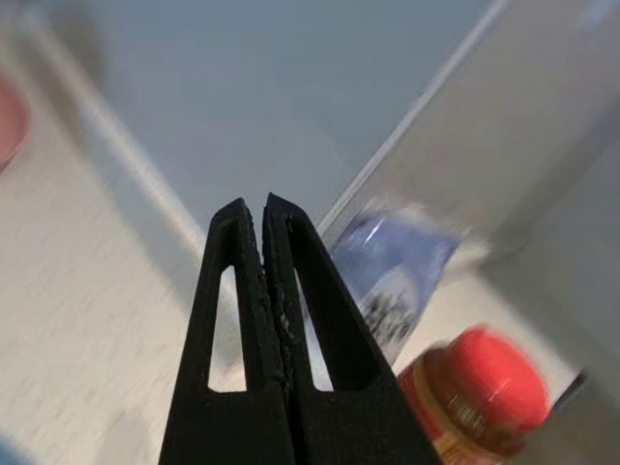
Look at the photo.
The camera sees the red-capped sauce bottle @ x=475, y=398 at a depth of 0.390 m.
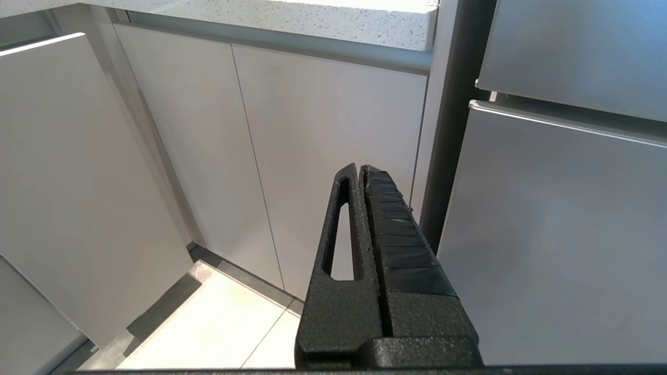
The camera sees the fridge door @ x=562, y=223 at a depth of 0.352 m.
